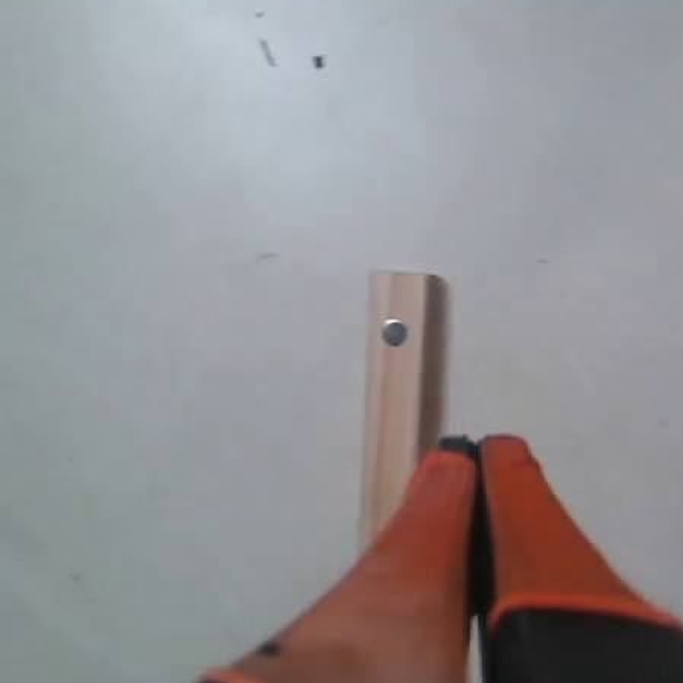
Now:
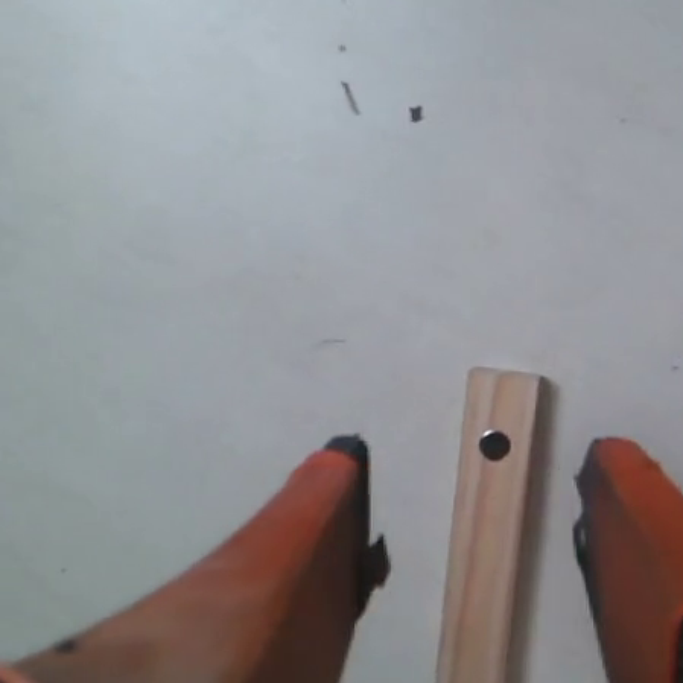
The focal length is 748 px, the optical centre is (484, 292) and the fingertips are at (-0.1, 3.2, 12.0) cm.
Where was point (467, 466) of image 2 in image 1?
[373, 353]
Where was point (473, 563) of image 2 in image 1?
[383, 437]
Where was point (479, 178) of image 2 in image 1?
[373, 111]
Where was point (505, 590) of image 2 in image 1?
[407, 457]
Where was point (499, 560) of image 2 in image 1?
[402, 431]
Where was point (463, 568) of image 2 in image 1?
[374, 440]
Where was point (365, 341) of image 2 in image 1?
[290, 252]
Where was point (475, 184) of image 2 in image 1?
[369, 116]
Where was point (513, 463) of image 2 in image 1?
[410, 348]
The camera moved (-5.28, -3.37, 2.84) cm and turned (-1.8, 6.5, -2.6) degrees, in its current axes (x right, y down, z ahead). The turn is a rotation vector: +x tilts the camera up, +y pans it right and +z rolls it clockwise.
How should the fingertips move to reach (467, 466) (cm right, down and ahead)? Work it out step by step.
Same point in image 1: (373, 353)
Lens distortion: small
Corrected for the turn = (373, 353) rotated by (1.8, -6.5, 2.6) degrees = (283, 323)
Disparity in x = 283 - 467 = -184 px
Pixels from centre = 283 - 484 = -201 px
Depth = (focal length * move right - pixels from centre * move ahead) / disparity = (748 * (-5.28) - (-201) * 2.84) / (-184) = (-3949.44 - (-570.84)) / (-184) = -3378.6 / (-184) = 18.4 cm
Right of the camera = (x - centre x) * depth / focal length = (467 - 484) * 18.4 / 748 = -0.4 cm
Down from the camera = (y - centre y) * depth / focal length = (466 - 292) * 18.4 / 748 = 4.3 cm
From the fingertips = (right, down, depth) - fingertips = (-0.4, 4.3, 18.4) - (-0.1, 3.2, 12.0) = (-0.3, 1.1, 6.4) cm
Between the fingers? no
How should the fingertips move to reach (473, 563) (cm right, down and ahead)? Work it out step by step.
Same point in image 1: (383, 437)
Lens distortion: small
Corrected for the turn = (383, 437) rotated by (1.8, -6.5, 2.6) degrees = (290, 409)
Disparity in x = 290 - 473 = -183 px
Pixels from centre = 290 - 484 = -194 px
Depth = (focal length * move right - pixels from centre * move ahead) / disparity = (748 * (-5.28) - (-194) * 2.84) / (-183) = (-3949.44 - (-550.96)) / (-183) = -3398.48 / (-183) = 18.6 cm
Right of the camera = (x - centre x) * depth / focal length = (473 - 484) * 18.6 / 748 = -0.3 cm
Down from the camera = (y - centre y) * depth / focal length = (563 - 292) * 18.6 / 748 = 6.7 cm
From the fingertips = (right, down, depth) - fingertips = (-0.3, 6.7, 18.6) - (-0.1, 3.2, 12.0) = (-0.2, 3.5, 6.6) cm
Between the fingers? no
